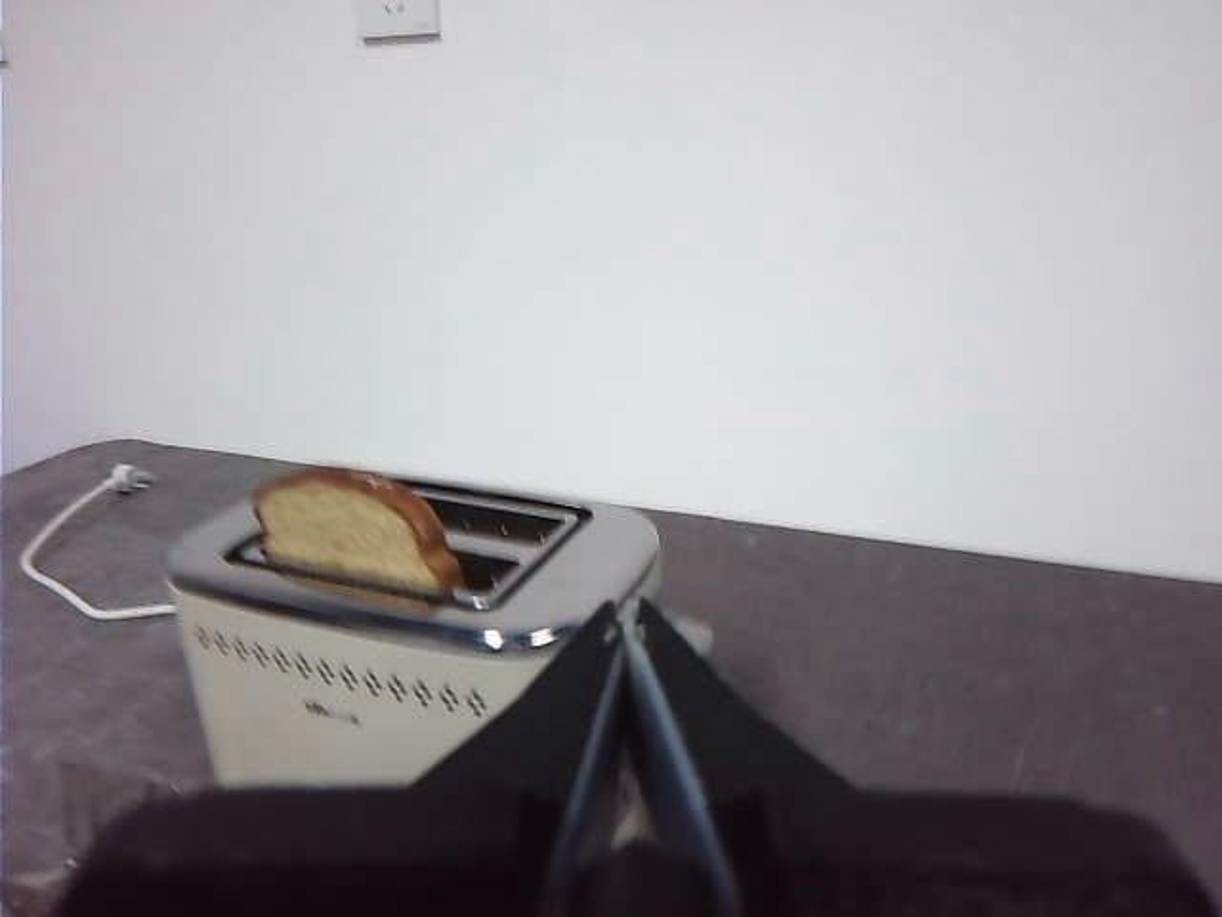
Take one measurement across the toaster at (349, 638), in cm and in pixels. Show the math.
True size ≈ 23.7 cm
Edge pixels: (187, 660), (634, 600)
Apparent size = √((634 - 187)² + (660 - 600)²) = 451 px
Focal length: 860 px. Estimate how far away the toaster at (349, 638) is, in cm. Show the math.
Depth = focal length × true size / apparent size = 860 × 23.7 / 451 = 45.2 cm
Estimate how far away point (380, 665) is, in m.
0.40
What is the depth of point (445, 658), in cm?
38.0
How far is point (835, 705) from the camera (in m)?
0.60
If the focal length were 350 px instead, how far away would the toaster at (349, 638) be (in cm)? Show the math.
Depth = focal length × true size / apparent size = 350 × 23.7 / 451 = 18.4 cm
